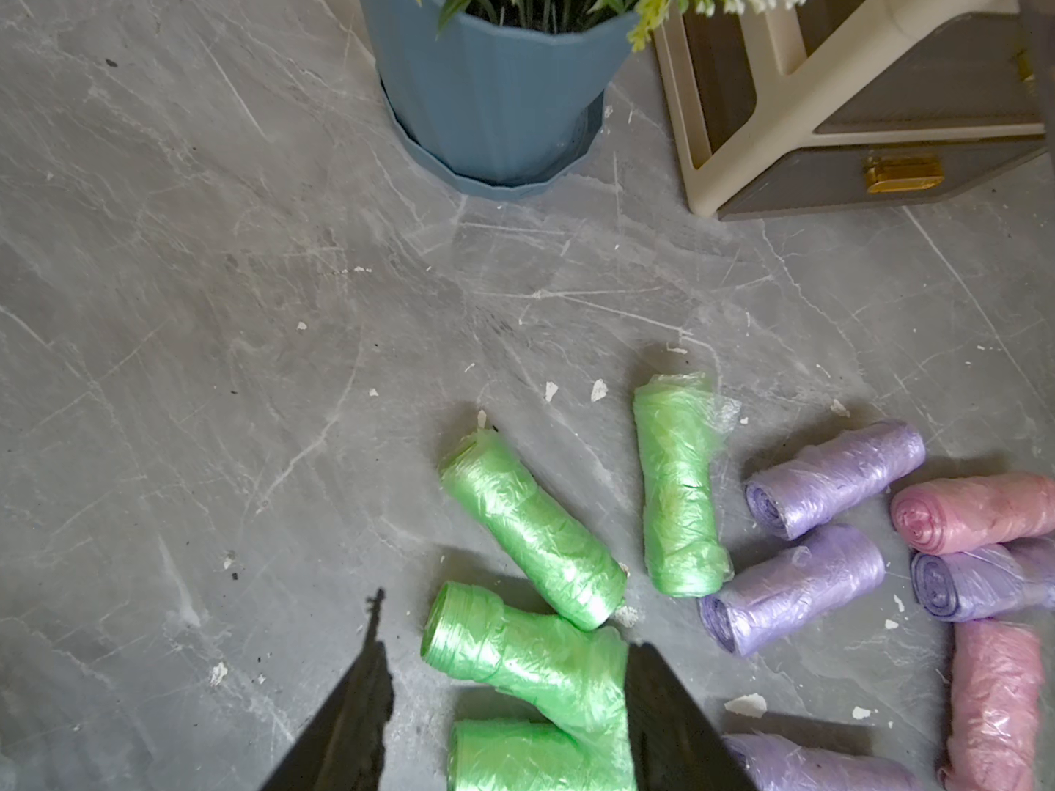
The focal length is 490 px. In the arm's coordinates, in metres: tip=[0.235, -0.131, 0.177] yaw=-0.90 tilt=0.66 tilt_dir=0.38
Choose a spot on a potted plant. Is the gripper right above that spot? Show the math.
Potted plant: at (500, 59)
Going straight down, the gripper lands at: (432, 551)
Offset right in the picture ≈ 0.012 m
Offset up in the picture ≈ 0.174 m
Picture right, in the arm's axes = (cos(yaw), sin(yaw)) = (cos(-0.90), sin(-0.90)) = (0.622, -0.783)
Picture up, in the arm's axes = (-sin(yaw), cos(yaw)) = (0.783, 0.622)
Move = offset right × picture right + offset up × picture up = 0.012 × (0.622, -0.783) + 0.174 × (0.783, 0.622) = (0.144, 0.099) m
Target = tip + move = (0.235, -0.131) + (0.144, 0.099) = (0.379, -0.032) m
Distance to move = √(0.144² + 0.099²) = 0.175 m
Lined up (within 0.02 m)? 0.175 ≥ 0.02, so no
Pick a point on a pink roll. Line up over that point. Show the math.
Pink roll: at (964, 514)
Going straight down, the gripper lands at: (432, 551)
Offset right in the picture ≈ 0.305 m
Offset up in the picture ≈ 0.014 m
Picture right, in the arm's axes = (cos(yaw), sin(yaw)) = (cos(-0.90), sin(-0.90)) = (0.622, -0.783)
Picture up, in the arm's axes = (-sin(yaw), cos(yaw)) = (0.783, 0.622)
Move = offset right × picture right + offset up × picture up = 0.305 × (0.622, -0.783) + 0.014 × (0.783, 0.622) = (0.201, -0.230) m
Target = tip + move = (0.235, -0.131) + (0.201, -0.230) = (0.436, -0.361) m
Distance to move = √(0.201² + (-0.230)²) = 0.305 m
Lined up to begin with (within 0.02 m)? 0.305 ≥ 0.02, so no
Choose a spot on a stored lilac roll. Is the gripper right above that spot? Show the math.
Stored lilac roll: at (842, 471)
Going straight down, the gripper lands at: (432, 551)
Offset right in the picture ≈ 0.224 m
Offset up in the picture ≈ 0.038 m
Picture right, in the arm's axes = (cos(yaw), sin(yaw)) = (cos(-0.90), sin(-0.90)) = (0.622, -0.783)
Picture up, in the arm's axes = (-sin(yaw), cos(yaw)) = (0.783, 0.622)
Move = offset right × picture right + offset up × picture up = 0.224 × (0.622, -0.783) + 0.038 × (0.783, 0.622) = (0.169, -0.152) m
Target = tip + move = (0.235, -0.131) + (0.169, -0.152) = (0.404, -0.283) m
Distance to move = √(0.169² + (-0.152)²) = 0.227 m
Lined up (within 0.02 m)? 0.227 ≥ 0.02, so no
